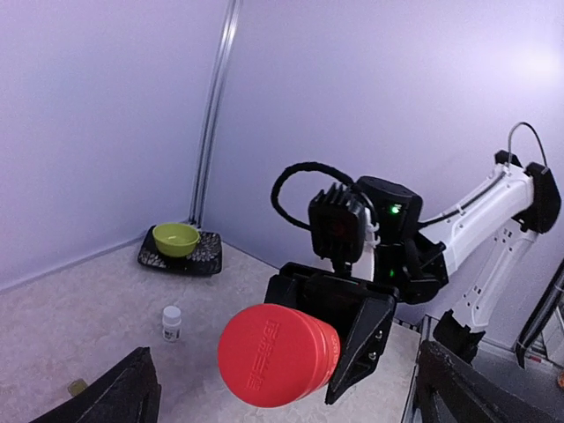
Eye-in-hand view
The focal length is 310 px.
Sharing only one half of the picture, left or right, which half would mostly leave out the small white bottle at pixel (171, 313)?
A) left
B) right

B

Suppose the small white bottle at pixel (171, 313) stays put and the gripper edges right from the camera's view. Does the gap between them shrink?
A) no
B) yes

A

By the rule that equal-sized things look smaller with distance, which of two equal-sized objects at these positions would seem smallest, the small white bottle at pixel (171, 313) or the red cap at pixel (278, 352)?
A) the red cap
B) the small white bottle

B

